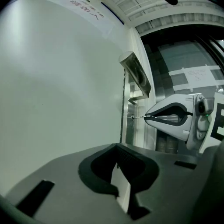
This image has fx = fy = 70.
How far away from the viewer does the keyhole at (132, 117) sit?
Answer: The keyhole at (132, 117) sits about 17.5 cm away.
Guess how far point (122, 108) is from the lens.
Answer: Its depth is about 16.8 cm.
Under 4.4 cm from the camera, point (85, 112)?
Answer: No.
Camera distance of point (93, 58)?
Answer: About 11.0 cm from the camera.
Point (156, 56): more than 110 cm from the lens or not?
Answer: No.
